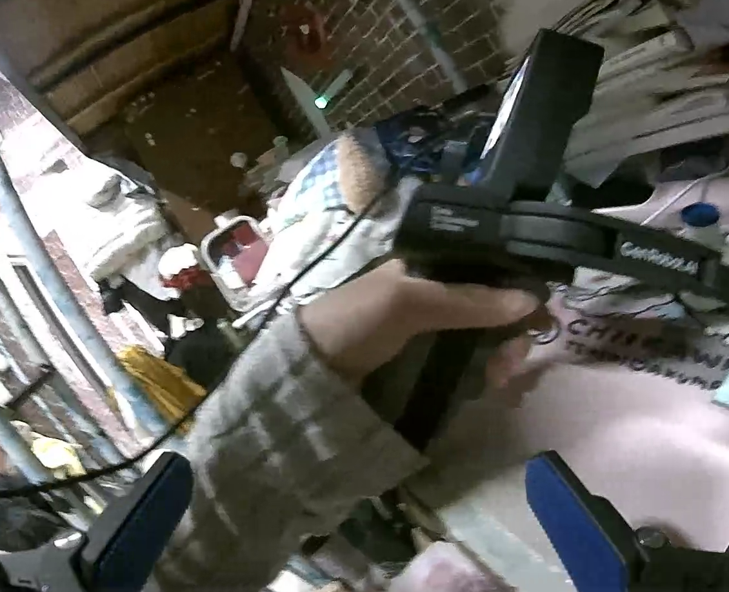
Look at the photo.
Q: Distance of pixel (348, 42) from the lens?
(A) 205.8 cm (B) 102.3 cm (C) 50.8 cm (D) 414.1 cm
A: B
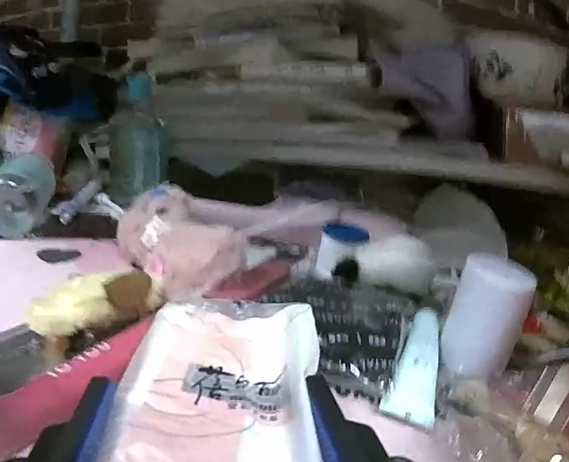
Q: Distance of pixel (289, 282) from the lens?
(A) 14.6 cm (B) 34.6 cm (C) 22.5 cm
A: C
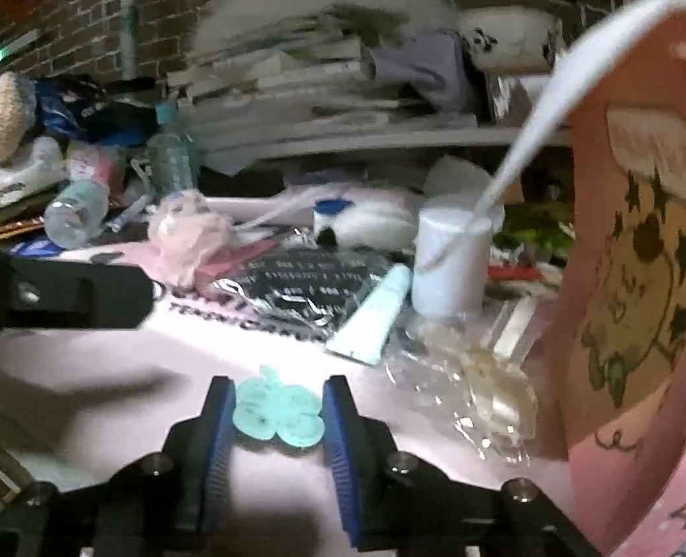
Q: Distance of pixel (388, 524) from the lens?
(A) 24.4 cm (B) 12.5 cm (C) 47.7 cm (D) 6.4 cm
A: D
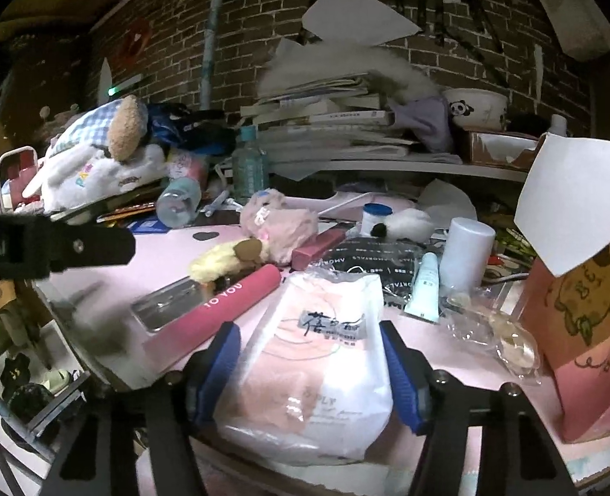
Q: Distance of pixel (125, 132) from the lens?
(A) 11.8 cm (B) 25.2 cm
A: B
